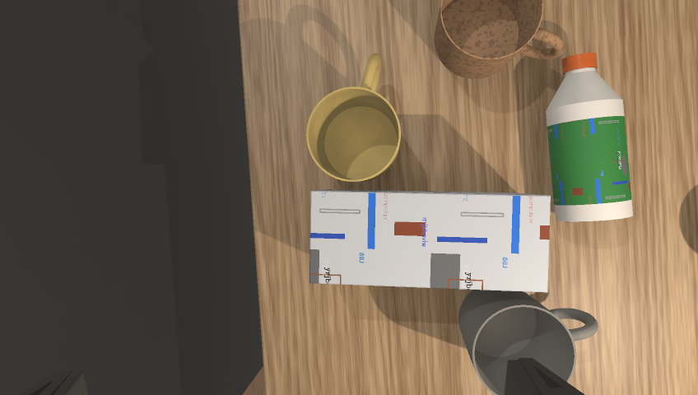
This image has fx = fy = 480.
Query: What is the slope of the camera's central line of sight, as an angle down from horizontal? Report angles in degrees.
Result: 84
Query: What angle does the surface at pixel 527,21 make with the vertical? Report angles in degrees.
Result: 1
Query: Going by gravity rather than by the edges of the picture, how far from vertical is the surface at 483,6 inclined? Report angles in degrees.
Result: 90
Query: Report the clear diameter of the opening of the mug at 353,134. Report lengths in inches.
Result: 3.1
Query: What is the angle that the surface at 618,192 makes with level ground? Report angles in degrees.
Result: 21
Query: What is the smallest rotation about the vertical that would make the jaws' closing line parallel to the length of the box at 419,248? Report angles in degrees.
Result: 2
